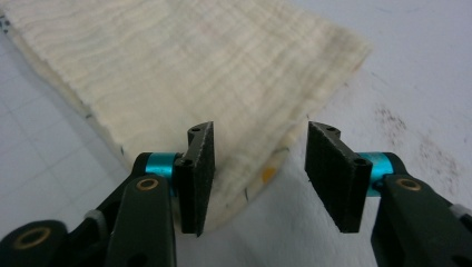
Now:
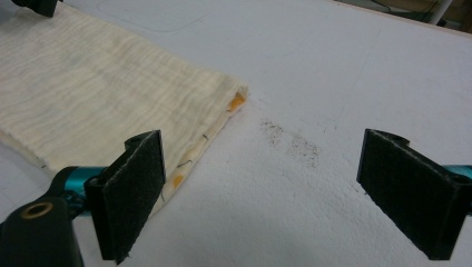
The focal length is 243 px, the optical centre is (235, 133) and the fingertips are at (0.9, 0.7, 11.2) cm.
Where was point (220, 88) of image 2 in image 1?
[333, 47]
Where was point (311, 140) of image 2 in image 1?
[446, 151]
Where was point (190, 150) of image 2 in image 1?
[290, 133]
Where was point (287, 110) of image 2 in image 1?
[412, 98]
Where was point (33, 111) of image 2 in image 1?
[77, 34]
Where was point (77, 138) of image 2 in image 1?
[133, 84]
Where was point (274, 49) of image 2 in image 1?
[395, 0]
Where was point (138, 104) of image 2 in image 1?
[215, 47]
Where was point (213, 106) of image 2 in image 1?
[327, 73]
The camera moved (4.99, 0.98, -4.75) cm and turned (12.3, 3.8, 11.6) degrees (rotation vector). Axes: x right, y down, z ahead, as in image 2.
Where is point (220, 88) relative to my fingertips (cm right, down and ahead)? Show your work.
In image 1: (333, 47)
Lens distortion: small
Without the rotation = (333, 47) rotated by (-12.3, -3.8, -11.6) degrees = (297, 89)
Disparity in x = 297 - 220 = 77 px
Pixels from centre = 297 - 235 = 62 px
Depth = (focal length * move right - pixels from centre * move ahead) / disparity = (243 * 4.99 - 62 * (-4.75)) / 77 = (1212.57 - (-294.5)) / 77 = 1507.07 / 77 = 19.6 cm
Right of the camera = (x - centre x) * depth / focal length = (220 - 235) * 19.6 / 243 = -1.2 cm
Down from the camera = (y - centre y) * depth / focal length = (88 - 133) * 19.6 / 243 = -3.6 cm
From the fingertips = (right, down, depth) - fingertips = (-1.2, -3.6, 19.6) - (0.9, 0.7, 11.2) = (-2.1, -4.3, 8.4) cm
If I closed now, would that point be between the fingertips? no
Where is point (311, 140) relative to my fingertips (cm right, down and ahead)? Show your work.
In image 1: (446, 151)
Lens distortion: small
Without the rotation = (446, 151) rotated by (-12.3, -3.8, -11.6) degrees = (428, 162)
Disparity in x = 428 - 311 = 117 px
Pixels from centre = 428 - 235 = 193 px
Depth = (focal length * move right - pixels from centre * move ahead) / disparity = (243 * 4.99 - 193 * (-4.75)) / 117 = (1212.57 - (-916.75)) / 117 = 2129.32 / 117 = 18.2 cm
Right of the camera = (x - centre x) * depth / focal length = (311 - 235) * 18.2 / 243 = 5.7 cm
Down from the camera = (y - centre y) * depth / focal length = (140 - 133) * 18.2 / 243 = 0.5 cm
From the fingertips = (right, down, depth) - fingertips = (5.7, 0.5, 18.2) - (0.9, 0.7, 11.2) = (4.8, -0.2, 7.0) cm
If I closed now, would that point be between the fingertips? no
